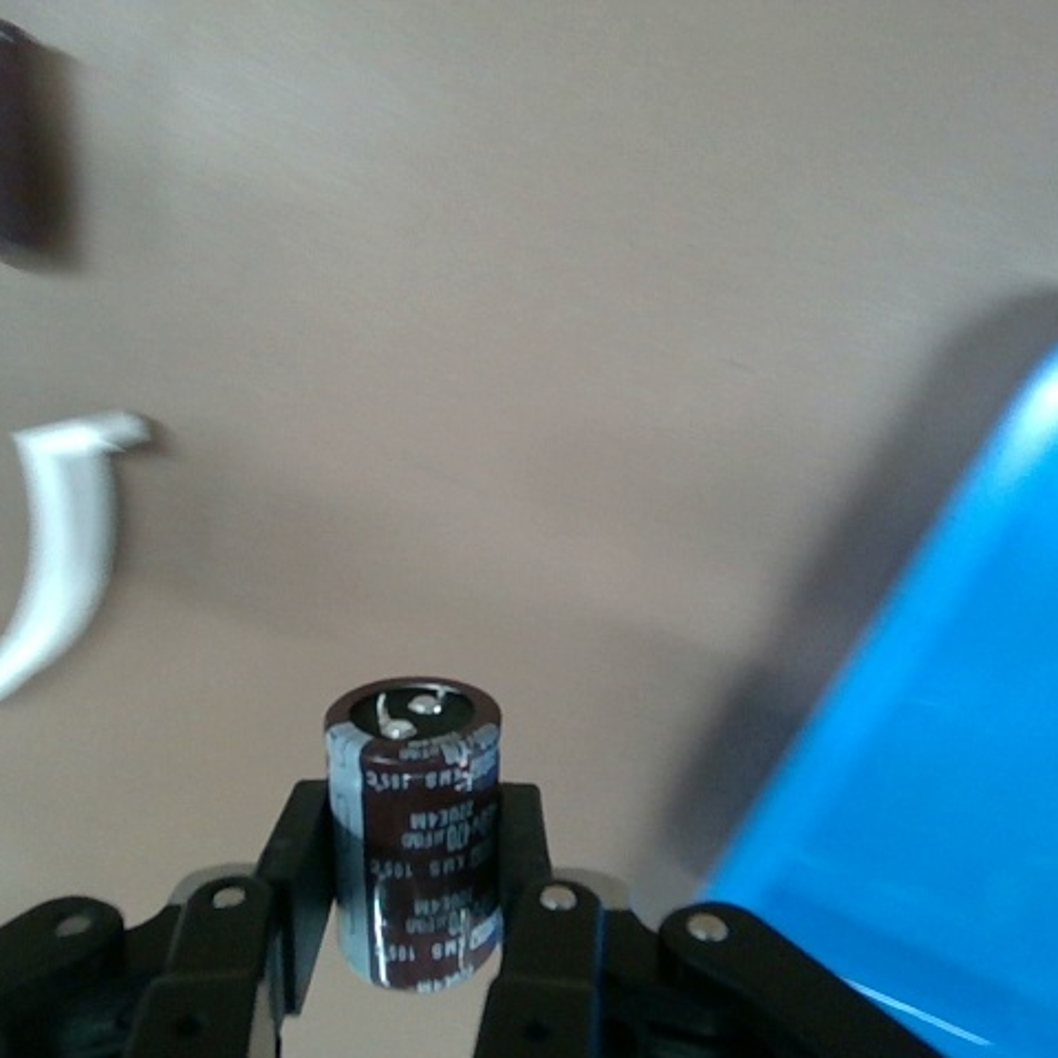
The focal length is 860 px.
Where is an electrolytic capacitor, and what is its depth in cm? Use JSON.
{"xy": [411, 849], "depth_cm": 13.6}
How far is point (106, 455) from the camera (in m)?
0.283
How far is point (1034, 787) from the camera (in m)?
0.276
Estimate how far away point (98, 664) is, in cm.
31.0
